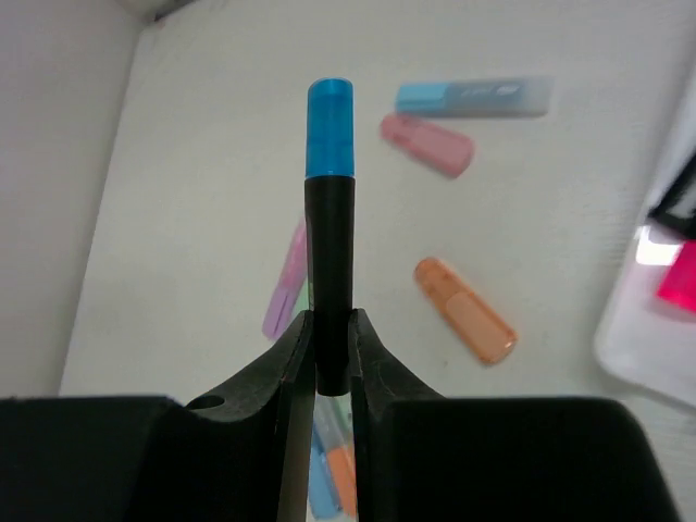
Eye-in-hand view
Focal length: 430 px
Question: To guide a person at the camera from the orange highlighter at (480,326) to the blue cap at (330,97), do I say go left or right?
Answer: Left

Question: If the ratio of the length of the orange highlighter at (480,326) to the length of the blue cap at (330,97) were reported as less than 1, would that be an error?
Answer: Yes

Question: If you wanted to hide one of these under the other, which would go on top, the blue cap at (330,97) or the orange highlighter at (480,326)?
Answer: The orange highlighter

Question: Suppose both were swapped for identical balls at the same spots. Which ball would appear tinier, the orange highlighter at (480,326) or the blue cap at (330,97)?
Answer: The orange highlighter

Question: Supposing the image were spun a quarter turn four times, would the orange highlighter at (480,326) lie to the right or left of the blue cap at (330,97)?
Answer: Right

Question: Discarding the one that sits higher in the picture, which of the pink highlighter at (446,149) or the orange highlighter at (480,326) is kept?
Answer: The orange highlighter

